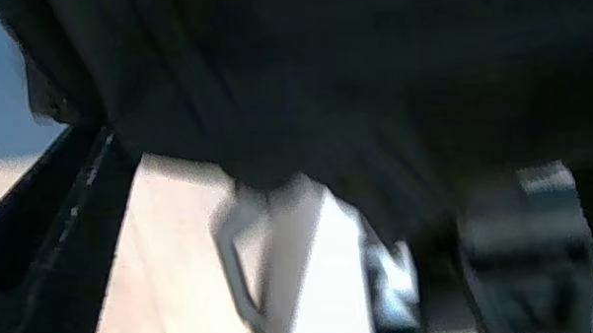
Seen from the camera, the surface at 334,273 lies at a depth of 587 mm.
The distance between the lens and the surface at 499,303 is 609 mm.
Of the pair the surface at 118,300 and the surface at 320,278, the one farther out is the surface at 118,300.
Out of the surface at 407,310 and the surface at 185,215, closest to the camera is the surface at 407,310.
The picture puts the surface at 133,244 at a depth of 923 mm.
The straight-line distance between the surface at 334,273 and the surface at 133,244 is 429 mm.
